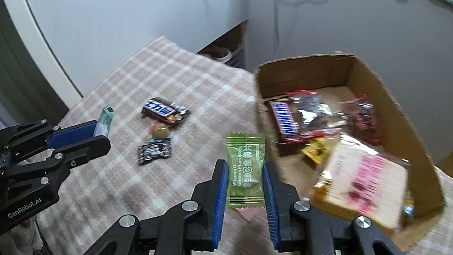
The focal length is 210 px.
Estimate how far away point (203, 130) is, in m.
0.28
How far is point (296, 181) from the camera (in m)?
0.22
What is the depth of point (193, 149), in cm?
25.9
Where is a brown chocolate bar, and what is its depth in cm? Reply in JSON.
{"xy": [165, 109], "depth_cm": 28.3}
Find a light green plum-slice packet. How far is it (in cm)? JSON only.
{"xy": [246, 174], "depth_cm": 12.6}
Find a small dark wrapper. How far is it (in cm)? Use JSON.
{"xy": [154, 154], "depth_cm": 24.9}
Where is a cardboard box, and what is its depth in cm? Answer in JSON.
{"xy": [404, 117], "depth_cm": 19.5}
